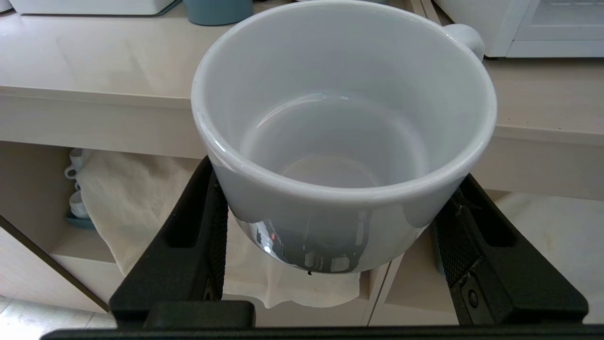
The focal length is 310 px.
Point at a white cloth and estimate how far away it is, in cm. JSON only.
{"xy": [133, 183], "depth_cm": 70.0}
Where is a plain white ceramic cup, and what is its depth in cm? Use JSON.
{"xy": [76, 204], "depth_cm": 77.4}
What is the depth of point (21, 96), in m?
0.38
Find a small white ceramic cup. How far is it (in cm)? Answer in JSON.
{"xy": [76, 155], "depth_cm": 75.0}
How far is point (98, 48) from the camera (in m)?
0.45
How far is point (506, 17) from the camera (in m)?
0.35
